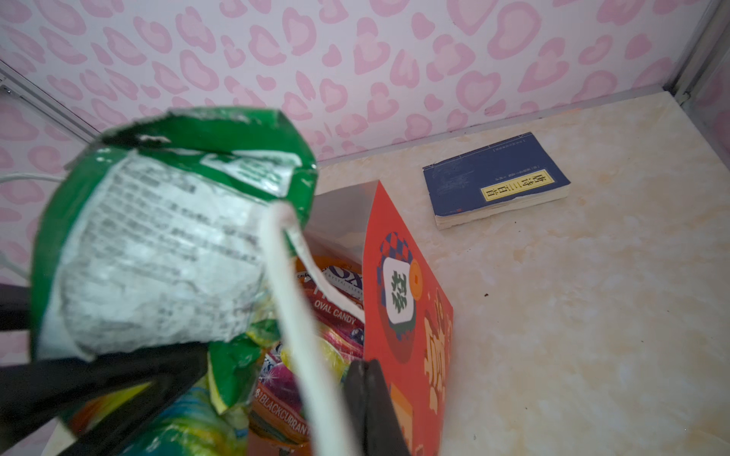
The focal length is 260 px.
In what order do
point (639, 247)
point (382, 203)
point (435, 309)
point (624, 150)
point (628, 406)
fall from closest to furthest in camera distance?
point (382, 203)
point (435, 309)
point (628, 406)
point (639, 247)
point (624, 150)

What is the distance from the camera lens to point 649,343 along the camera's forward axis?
0.264 metres

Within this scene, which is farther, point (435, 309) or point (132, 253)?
point (435, 309)

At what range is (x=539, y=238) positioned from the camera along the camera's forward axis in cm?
35.2

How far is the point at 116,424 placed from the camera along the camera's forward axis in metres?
0.088

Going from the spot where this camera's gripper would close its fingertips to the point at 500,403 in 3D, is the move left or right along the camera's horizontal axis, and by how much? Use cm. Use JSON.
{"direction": "right", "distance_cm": 15.4}

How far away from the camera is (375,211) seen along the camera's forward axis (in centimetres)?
15.0

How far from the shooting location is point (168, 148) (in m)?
0.084

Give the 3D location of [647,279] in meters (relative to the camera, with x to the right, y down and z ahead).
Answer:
(0.324, 0.053, 0.289)

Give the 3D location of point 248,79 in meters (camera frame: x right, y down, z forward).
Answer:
(-0.222, -0.274, 0.498)

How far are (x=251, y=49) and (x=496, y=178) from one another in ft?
1.541

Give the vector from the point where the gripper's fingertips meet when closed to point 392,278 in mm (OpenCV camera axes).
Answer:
(18, -23, 55)

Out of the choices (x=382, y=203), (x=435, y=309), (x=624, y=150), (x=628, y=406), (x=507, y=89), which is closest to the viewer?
(x=382, y=203)

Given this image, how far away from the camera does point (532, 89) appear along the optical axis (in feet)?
1.476

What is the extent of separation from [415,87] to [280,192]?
472 mm

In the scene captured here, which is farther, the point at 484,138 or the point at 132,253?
the point at 484,138

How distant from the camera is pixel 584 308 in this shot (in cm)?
29.7

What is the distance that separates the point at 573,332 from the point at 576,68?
0.393 metres

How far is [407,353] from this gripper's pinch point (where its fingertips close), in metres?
0.067

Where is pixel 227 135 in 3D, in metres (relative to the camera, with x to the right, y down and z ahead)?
(-0.040, -0.026, 0.076)

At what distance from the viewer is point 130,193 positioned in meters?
0.075

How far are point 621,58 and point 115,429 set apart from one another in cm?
65.8

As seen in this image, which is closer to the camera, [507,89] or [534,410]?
[534,410]

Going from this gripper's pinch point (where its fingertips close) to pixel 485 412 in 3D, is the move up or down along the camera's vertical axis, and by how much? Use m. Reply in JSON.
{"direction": "down", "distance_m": 0.141}

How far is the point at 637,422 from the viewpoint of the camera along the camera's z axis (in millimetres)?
241

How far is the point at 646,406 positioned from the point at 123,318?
40.5cm

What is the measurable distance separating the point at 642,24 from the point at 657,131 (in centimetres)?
14.4
